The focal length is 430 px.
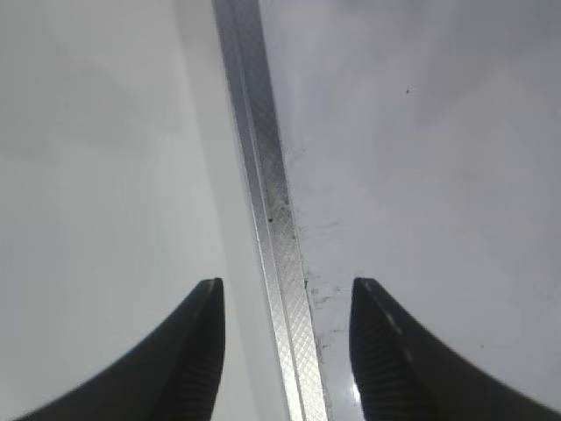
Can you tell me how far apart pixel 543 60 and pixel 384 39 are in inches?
2.61

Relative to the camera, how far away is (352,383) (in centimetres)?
19.7

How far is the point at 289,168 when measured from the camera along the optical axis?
0.176 meters

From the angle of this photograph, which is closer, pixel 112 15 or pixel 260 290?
pixel 112 15

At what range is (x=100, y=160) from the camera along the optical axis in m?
0.175

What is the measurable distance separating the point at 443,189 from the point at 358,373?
9.9cm

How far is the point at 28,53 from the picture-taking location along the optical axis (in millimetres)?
165

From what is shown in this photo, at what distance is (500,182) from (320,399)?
4.89 inches

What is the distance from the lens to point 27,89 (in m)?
0.168

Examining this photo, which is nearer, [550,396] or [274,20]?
[274,20]

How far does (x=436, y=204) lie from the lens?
18.3cm

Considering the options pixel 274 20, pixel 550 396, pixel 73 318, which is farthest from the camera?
pixel 550 396

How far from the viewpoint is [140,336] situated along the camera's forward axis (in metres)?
0.190

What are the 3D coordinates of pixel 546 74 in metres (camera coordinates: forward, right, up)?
(0.176, 0.108, 0.049)

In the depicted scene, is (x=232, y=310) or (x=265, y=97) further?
(x=232, y=310)

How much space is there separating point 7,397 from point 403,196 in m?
0.193

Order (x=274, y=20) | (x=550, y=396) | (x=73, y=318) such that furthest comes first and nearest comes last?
(x=550, y=396) → (x=73, y=318) → (x=274, y=20)

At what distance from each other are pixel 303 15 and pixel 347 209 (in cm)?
7.8

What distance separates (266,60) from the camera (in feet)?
0.550

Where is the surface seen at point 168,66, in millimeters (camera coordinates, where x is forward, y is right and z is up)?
(170, -44, 51)

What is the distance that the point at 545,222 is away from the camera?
0.188m

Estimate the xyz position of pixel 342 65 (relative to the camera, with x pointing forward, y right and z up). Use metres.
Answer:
(0.169, 0.024, 0.051)

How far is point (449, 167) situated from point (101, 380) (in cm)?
15.4
